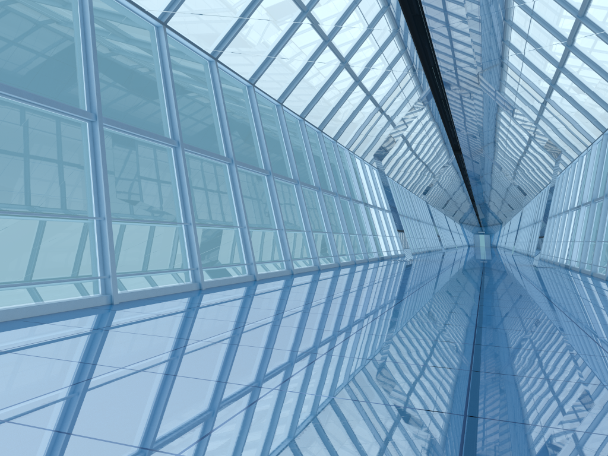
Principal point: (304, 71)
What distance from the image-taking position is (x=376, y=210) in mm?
21193

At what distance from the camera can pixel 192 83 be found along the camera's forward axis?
141 feet

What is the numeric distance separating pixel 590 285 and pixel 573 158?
32.2 ft

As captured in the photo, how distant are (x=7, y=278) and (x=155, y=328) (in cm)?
4884

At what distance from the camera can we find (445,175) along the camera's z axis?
23466mm

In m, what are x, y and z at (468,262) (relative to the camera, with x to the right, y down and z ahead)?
(6.68, 7.79, 20.46)

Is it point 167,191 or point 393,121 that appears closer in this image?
point 393,121

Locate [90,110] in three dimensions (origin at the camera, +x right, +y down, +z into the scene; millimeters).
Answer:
(-2860, 528, 6735)

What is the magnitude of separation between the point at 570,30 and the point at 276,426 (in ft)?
24.0

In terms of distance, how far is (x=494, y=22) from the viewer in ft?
23.1

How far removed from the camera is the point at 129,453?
1908 millimetres

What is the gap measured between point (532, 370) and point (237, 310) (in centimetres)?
325

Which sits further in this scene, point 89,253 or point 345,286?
point 89,253

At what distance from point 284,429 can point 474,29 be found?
5.98 metres

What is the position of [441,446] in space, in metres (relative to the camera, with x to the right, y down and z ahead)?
(0.57, 1.55, 2.08)

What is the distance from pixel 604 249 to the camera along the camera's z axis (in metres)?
24.2

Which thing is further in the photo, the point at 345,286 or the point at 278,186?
the point at 278,186

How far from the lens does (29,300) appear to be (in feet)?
139

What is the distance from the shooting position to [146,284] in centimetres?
3732

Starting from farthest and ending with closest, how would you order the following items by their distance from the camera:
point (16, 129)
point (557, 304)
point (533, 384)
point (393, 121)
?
point (16, 129) > point (393, 121) > point (557, 304) > point (533, 384)

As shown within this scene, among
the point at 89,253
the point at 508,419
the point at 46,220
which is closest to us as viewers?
the point at 508,419

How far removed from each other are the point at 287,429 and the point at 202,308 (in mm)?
3776

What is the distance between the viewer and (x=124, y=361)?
3.26 m
